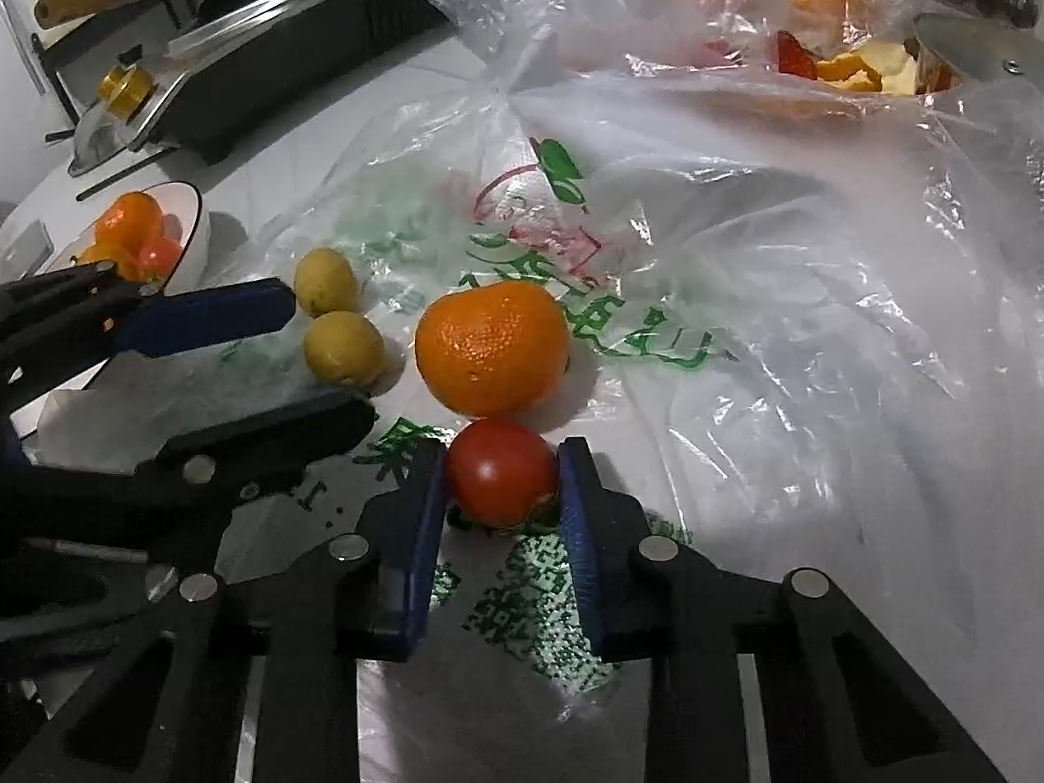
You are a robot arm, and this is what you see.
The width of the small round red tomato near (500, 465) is 0.025 m.
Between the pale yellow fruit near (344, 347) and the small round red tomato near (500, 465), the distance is 0.066 m.
